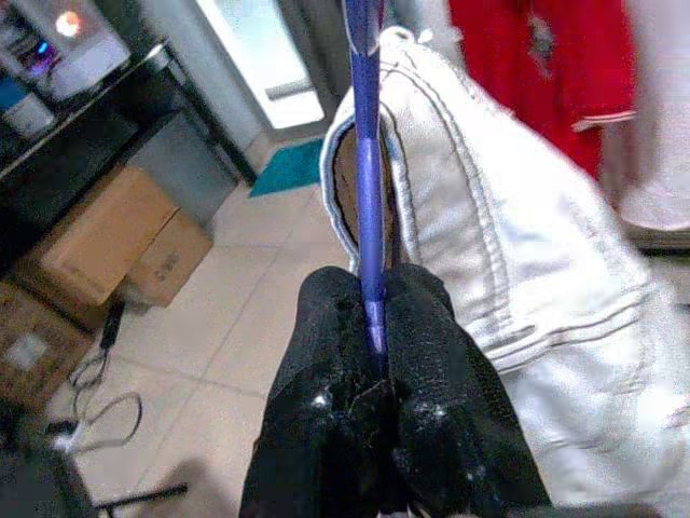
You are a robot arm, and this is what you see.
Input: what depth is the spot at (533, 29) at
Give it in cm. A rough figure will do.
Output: 58 cm
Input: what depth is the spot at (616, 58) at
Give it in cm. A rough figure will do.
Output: 47 cm
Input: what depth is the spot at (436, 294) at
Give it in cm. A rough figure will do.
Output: 9 cm
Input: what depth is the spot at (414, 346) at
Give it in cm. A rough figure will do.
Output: 7 cm
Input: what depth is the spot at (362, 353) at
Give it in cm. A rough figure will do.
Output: 7 cm
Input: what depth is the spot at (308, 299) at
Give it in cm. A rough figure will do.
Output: 8 cm
